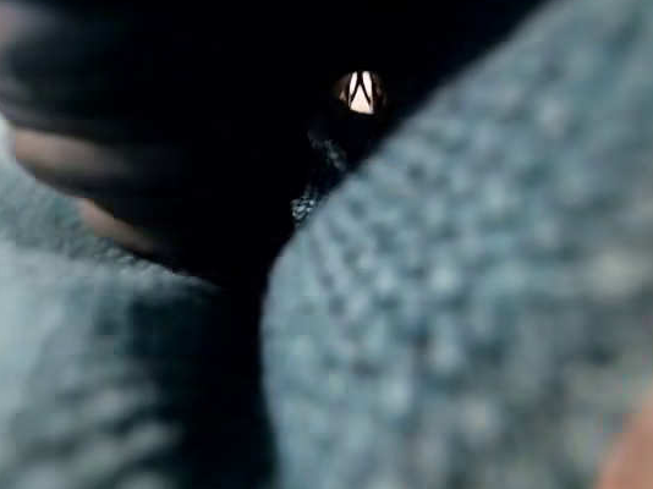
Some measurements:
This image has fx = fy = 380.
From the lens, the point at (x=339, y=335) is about 47 millimeters away.
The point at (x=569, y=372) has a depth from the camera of 34 millimeters.
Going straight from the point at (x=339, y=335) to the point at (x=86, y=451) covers 31 millimeters.
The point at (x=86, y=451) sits 39 millimeters from the camera.
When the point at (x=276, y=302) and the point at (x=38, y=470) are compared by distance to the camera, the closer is the point at (x=38, y=470).
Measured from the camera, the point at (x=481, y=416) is 30 millimeters away.
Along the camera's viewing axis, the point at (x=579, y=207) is 42 millimeters out.
